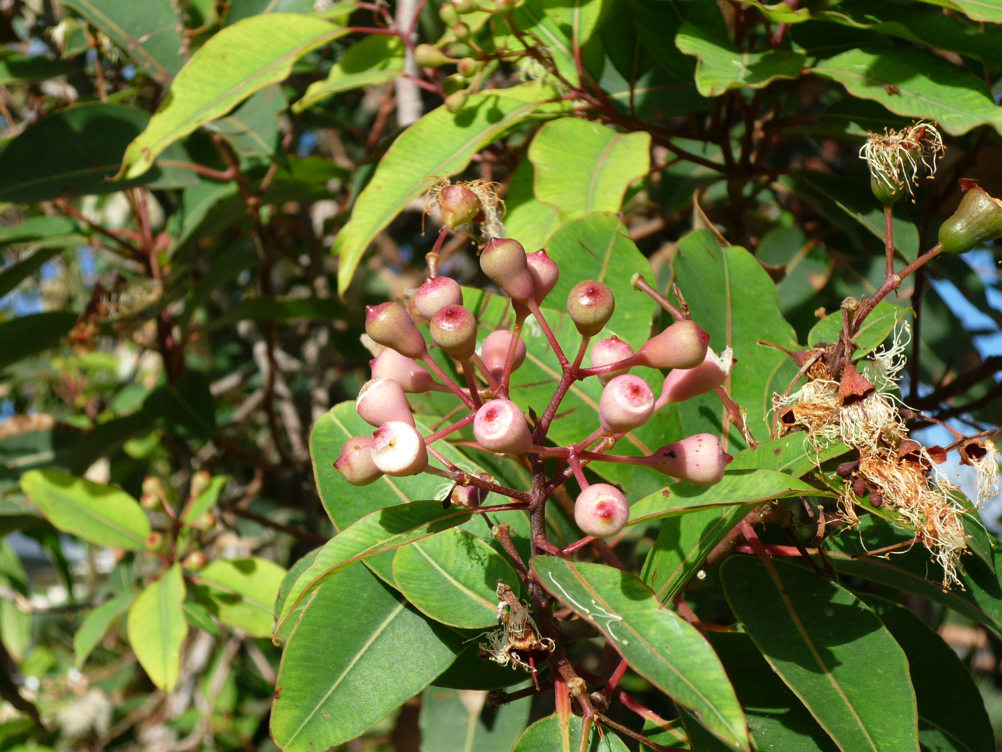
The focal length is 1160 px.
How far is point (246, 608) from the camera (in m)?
0.438
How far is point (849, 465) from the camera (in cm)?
27.1
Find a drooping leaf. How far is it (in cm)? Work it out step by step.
Pixel: (227, 77)
Edges: (117, 175), (316, 17)
Span in the image = sqrt((316 - 117)**2 + (175 - 17)**2) = 254 px
True span ~ 8.1 cm
Depth = focal length * true span / span in the image = 1160 * 8.1 / 254 = 37.0 cm
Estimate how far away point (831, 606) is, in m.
0.287
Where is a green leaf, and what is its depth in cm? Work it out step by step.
Pixel: (434, 159)
Edges: (340, 238), (536, 83)
Span in the image = sqrt((536 - 340)**2 + (238 - 83)**2) = 250 px
True span ~ 7.6 cm
Depth = focal length * true span / span in the image = 1160 * 7.6 / 250 = 35.3 cm
